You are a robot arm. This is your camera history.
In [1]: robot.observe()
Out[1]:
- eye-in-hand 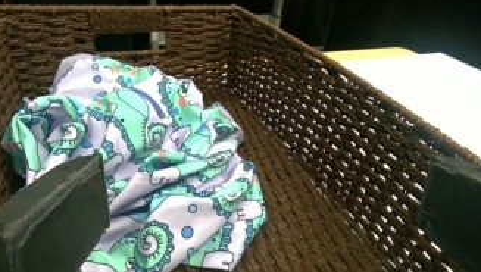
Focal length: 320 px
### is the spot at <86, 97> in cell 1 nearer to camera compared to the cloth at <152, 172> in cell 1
no

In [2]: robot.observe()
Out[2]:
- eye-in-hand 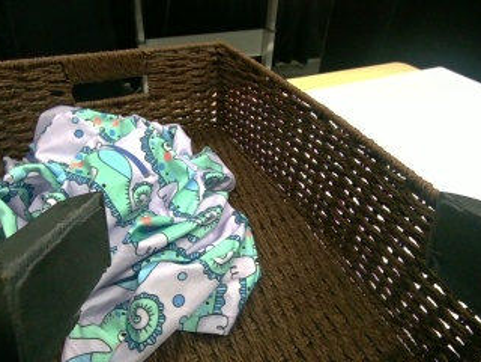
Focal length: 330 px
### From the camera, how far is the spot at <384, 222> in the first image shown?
approximately 23.9 cm

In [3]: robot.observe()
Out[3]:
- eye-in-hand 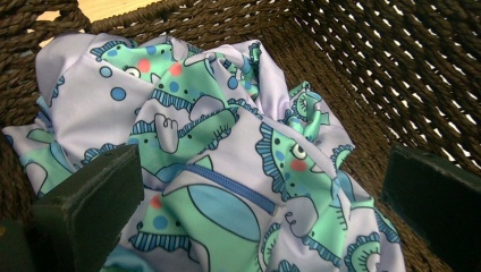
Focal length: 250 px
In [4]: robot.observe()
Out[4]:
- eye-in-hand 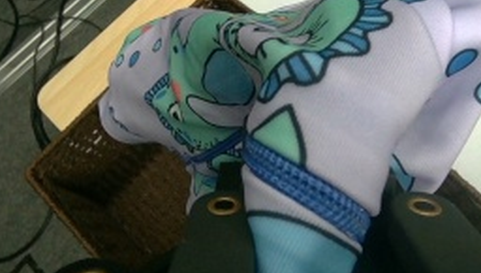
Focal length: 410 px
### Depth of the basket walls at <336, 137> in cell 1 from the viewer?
approximately 27.5 cm

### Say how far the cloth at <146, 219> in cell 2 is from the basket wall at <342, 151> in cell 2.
approximately 15.1 cm

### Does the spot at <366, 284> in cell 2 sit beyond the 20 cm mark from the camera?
yes

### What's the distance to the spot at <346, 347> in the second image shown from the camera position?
approximately 22.7 cm

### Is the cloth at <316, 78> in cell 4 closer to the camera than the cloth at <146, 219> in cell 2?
yes

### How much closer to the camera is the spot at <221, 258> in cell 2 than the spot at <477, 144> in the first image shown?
22.4 cm

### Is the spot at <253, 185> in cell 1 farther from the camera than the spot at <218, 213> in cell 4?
yes

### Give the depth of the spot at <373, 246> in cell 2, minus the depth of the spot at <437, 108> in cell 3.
7.6 cm

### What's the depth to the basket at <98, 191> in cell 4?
approximately 48.1 cm

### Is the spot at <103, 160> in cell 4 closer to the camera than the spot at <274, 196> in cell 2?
no

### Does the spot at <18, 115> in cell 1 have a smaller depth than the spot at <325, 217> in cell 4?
no

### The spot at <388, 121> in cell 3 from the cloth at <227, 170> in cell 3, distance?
approximately 16.2 cm

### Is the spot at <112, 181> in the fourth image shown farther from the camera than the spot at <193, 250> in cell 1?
yes

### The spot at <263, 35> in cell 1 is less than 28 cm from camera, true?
no

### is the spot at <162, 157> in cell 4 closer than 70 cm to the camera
yes

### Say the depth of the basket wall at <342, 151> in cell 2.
approximately 24.7 cm

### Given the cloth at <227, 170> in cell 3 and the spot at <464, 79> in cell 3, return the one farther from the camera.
the spot at <464, 79> in cell 3

